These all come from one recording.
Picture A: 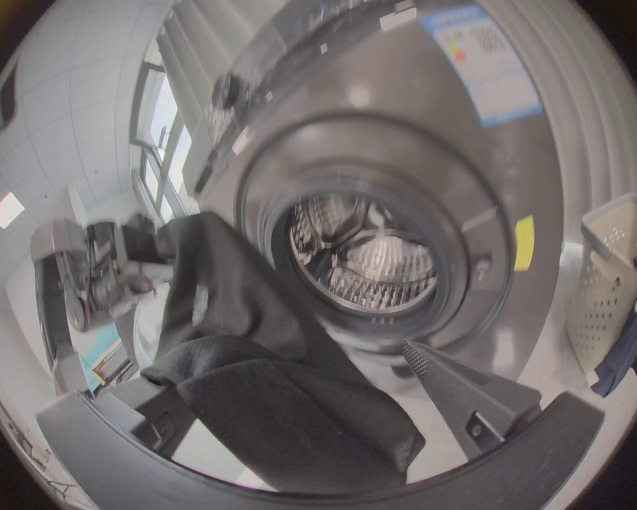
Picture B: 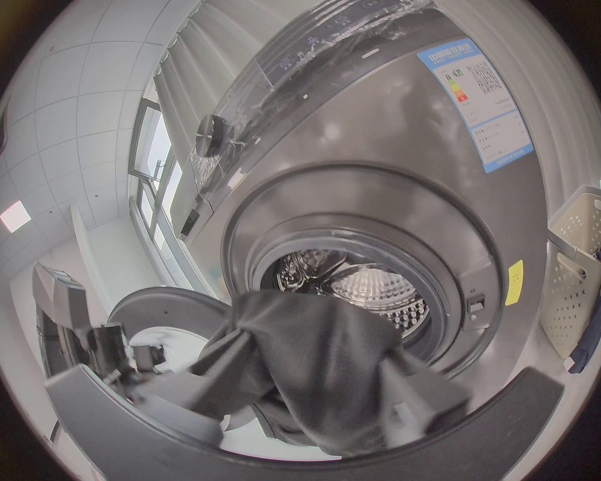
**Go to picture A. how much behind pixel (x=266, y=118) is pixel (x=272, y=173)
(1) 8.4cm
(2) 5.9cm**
(2) 5.9cm

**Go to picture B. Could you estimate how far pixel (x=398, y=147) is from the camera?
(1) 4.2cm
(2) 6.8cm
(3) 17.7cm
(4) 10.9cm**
(4) 10.9cm

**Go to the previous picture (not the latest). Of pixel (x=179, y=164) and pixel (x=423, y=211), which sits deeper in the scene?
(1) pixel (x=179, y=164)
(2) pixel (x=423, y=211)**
(1) pixel (x=179, y=164)

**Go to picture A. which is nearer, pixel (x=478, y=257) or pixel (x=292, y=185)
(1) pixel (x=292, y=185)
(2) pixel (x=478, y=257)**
(2) pixel (x=478, y=257)

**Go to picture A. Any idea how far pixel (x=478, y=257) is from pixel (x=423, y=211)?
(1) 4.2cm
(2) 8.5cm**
(2) 8.5cm

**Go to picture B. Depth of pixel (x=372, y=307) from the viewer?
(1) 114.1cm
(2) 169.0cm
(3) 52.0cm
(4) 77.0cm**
(3) 52.0cm

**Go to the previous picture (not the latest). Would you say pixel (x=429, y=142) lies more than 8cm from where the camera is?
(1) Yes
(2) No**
(1) Yes

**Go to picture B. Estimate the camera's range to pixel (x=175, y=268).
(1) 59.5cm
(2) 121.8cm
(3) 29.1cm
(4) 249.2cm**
(4) 249.2cm

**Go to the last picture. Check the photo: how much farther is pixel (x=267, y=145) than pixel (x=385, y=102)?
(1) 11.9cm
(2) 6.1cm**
(2) 6.1cm

